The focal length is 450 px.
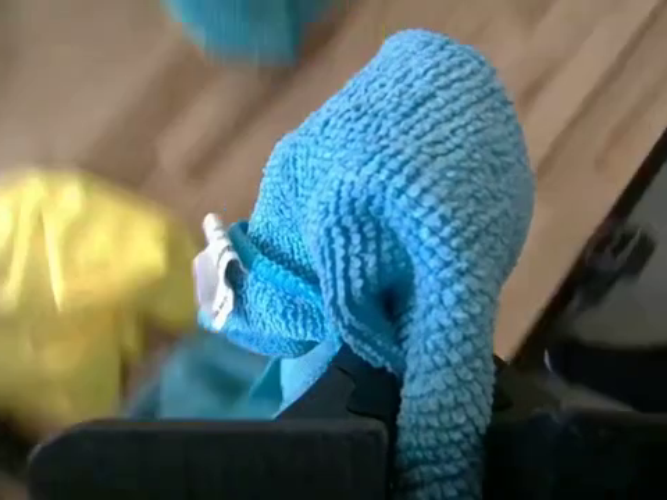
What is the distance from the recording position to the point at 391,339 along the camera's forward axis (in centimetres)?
7.7

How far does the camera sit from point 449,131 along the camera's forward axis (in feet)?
0.259

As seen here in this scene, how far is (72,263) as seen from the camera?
1.001ft

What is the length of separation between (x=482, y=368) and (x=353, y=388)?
2.0 centimetres

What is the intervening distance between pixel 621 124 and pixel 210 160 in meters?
0.413

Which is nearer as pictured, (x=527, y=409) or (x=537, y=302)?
(x=527, y=409)

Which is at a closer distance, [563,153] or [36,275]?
[36,275]

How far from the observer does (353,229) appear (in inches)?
3.00

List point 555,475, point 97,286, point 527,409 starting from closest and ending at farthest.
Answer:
point 555,475, point 527,409, point 97,286

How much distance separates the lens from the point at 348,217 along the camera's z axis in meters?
0.076

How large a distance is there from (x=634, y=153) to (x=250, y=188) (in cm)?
39.7

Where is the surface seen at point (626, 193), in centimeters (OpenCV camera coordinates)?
(30.7, -5.9, 45.1)

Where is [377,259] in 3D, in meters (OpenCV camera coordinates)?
(0.007, 0.002, 0.075)

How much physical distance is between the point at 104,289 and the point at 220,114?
165mm

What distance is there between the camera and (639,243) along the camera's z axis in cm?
39.6

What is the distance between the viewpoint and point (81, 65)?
1.167ft

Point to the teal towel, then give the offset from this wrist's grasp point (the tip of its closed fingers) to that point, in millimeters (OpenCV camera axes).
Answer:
(402, 236), offset (-6, -22, -35)

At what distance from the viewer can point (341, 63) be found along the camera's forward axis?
395 mm
